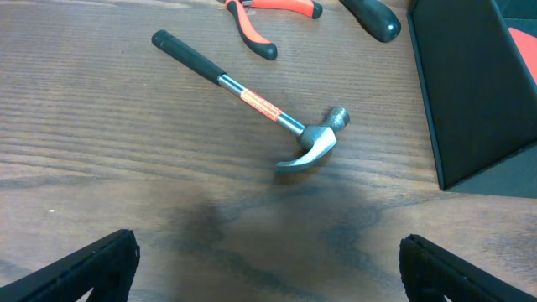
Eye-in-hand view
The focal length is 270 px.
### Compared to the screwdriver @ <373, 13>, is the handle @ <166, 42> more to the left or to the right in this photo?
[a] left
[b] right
[a] left

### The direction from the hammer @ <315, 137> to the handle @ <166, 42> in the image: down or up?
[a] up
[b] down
[a] up

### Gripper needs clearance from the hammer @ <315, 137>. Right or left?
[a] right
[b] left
[b] left

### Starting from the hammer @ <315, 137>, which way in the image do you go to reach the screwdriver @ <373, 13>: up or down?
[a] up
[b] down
[a] up

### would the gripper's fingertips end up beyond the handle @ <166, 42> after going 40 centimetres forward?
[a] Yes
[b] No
[a] Yes

